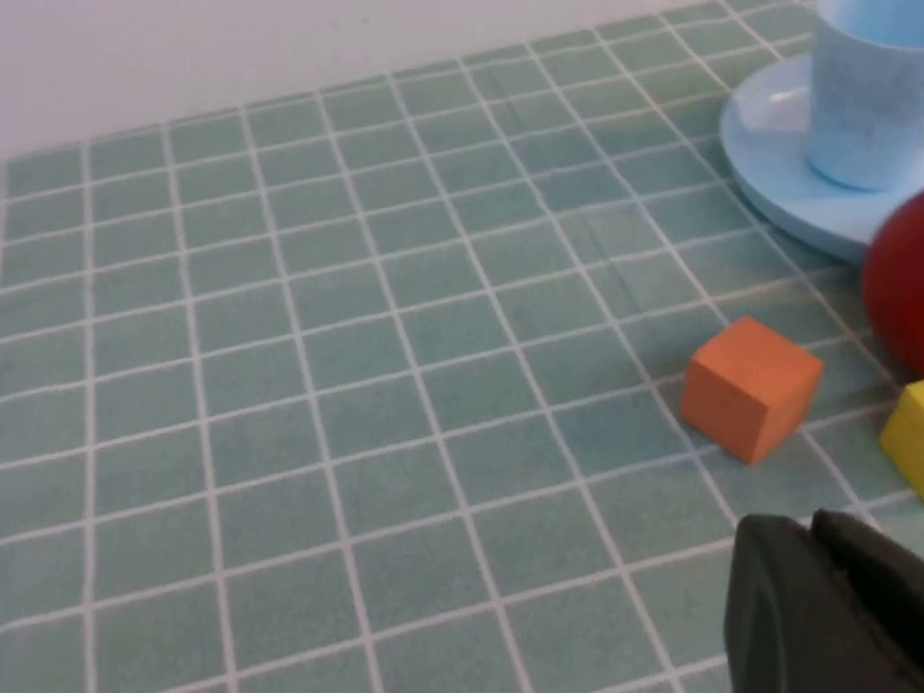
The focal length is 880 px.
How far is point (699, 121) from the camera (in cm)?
52.5
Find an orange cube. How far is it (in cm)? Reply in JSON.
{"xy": [752, 381], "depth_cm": 33.8}
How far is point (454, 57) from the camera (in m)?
0.59
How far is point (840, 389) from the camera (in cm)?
38.1
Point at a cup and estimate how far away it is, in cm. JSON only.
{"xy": [868, 64], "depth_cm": 40.6}
